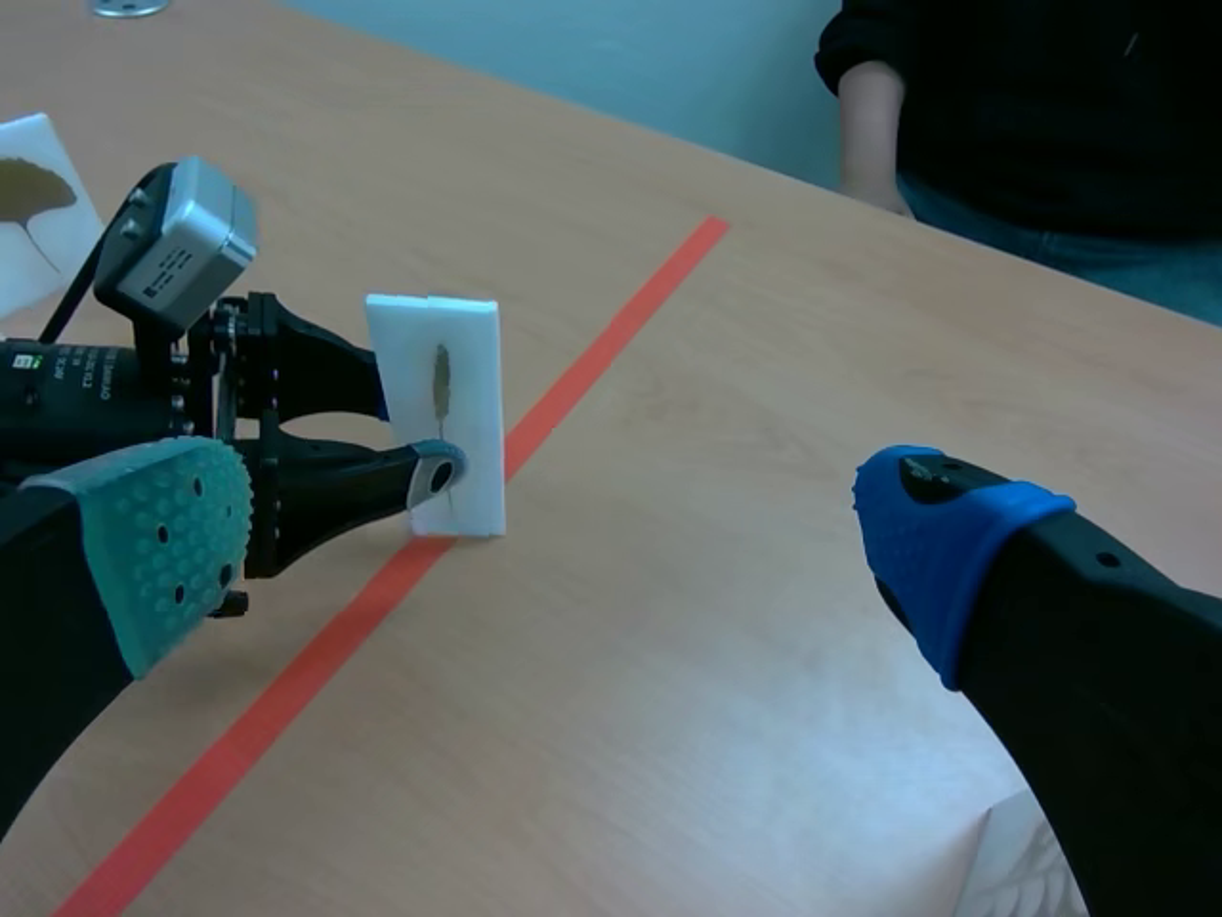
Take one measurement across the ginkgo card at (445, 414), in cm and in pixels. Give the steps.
Physical span ≈ 4.6 cm
Endpoints: (390, 417), (501, 412)
Apparent span = √((501 − 390)² + (417 − 412)²) = 111 px
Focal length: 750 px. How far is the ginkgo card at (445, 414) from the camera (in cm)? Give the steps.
Distance = focal length × physical span / apparent span = 750 × 4.6 / 111 = 31.1 cm
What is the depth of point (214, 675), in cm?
33.0
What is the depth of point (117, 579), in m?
0.084
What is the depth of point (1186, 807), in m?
0.066
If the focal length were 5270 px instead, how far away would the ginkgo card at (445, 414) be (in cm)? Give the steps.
Distance = focal length × physical span / apparent span = 5270 × 4.6 / 111 = 218.4 cm
